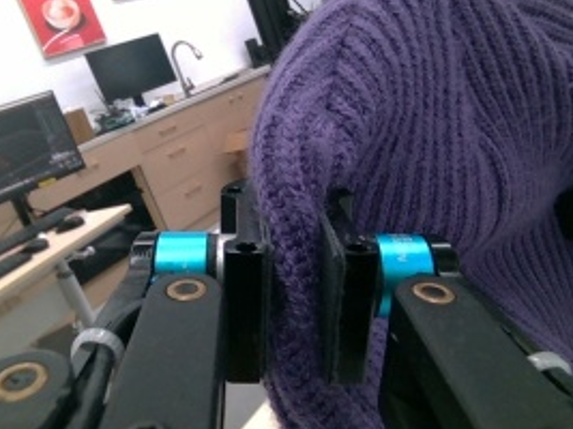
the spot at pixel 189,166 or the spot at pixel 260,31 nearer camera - The spot at pixel 260,31.
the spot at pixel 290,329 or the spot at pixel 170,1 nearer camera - The spot at pixel 290,329.
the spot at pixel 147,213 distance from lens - 2.81 meters.
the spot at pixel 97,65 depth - 2.93 meters.
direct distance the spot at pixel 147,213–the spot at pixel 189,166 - 0.43 meters.
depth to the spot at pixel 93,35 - 3.02 meters.
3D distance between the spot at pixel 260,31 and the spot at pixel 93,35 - 2.22 meters.
